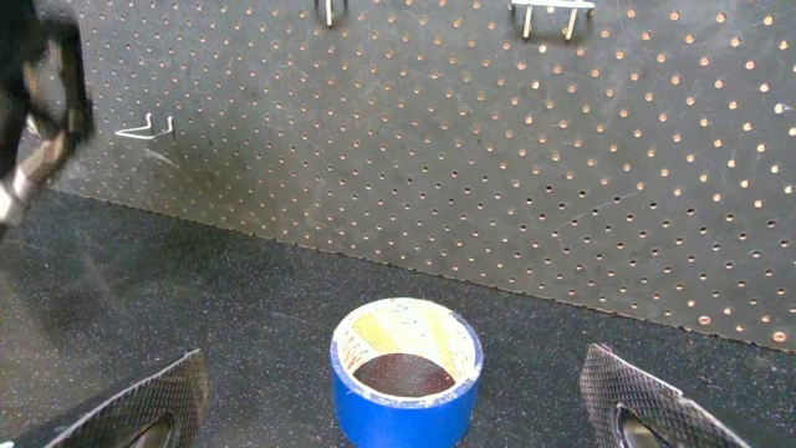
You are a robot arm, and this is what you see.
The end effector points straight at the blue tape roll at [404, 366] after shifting 0.4 cm right and 15.6 cm down.
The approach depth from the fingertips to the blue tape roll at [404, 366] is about 14.1 cm.
